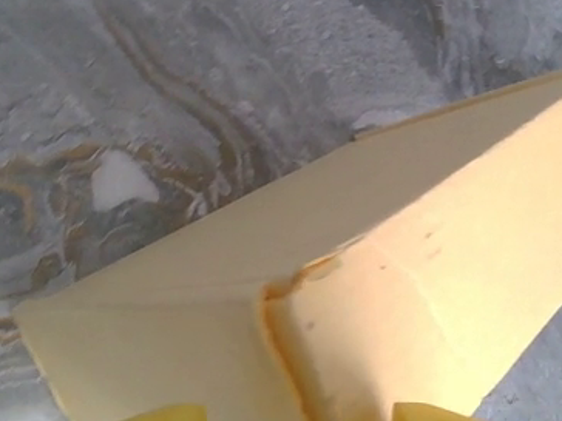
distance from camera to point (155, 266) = 14 cm
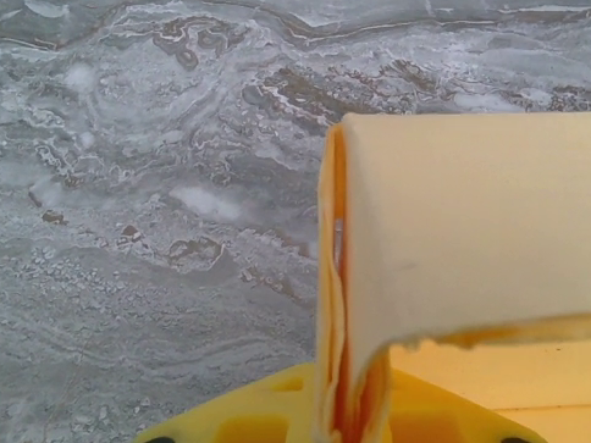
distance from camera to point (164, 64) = 27 cm
